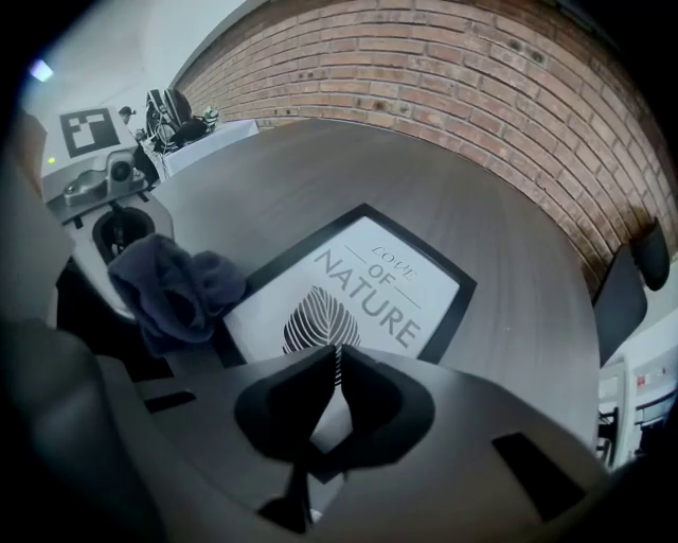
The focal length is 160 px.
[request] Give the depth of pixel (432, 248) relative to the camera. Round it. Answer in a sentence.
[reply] Its depth is about 0.16 m.
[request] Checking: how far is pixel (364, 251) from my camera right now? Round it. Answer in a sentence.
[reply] The camera is 0.15 m from pixel (364, 251).
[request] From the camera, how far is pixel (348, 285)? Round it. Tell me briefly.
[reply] About 0.13 m from the camera.
